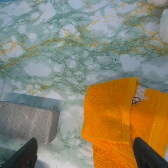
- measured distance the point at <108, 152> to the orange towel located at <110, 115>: 6.6 centimeters.
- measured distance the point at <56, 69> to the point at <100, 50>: 12.5 centimeters.
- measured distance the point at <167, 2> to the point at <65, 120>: 36.2 centimeters.
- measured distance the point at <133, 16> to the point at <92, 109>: 25.2 centimeters.
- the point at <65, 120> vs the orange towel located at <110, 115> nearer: The orange towel located at <110, 115>.
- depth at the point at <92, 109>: 21.1 centimeters.
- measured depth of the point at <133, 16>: 27.8 centimeters.
